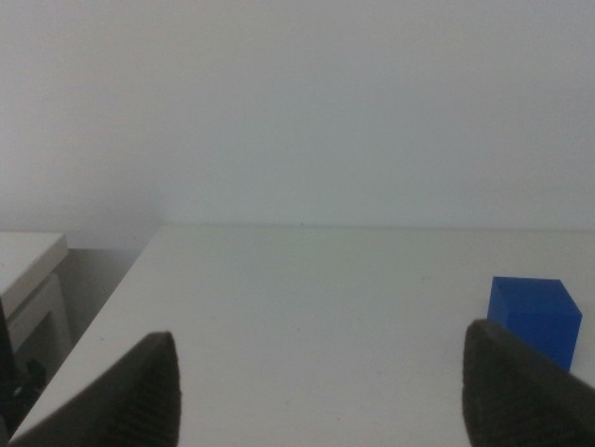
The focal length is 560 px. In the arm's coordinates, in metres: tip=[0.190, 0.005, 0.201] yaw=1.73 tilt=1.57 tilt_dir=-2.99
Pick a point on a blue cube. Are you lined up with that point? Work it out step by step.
Blue cube: pixel (534, 318)
Spot straight below the gripper: below the image
Error right in the image ≈ 0.153 m
Error up in the image ≈ 0.235 m
Image right, in the arm's axes = (cos(yaw), sin(yaw)) = (cos(1.73), sin(1.73)) = (-0.159, 0.987)
Image up, in the arm's axes = (-sin(yaw), cos(yaw)) = (-0.987, -0.159)
Move = error right × image right + error up × image up = 0.153 × (-0.159, 0.987) + 0.235 × (-0.987, -0.159) = (-0.256, 0.114) m
New position = tip + move = (0.190, 0.005) + (-0.256, 0.114) = (-0.066, 0.119) m
Distance to move = √((-0.256)² + 0.114²) = 0.280 m
Lined up (within 0.02 m)? 0.280 ≥ 0.02, so no
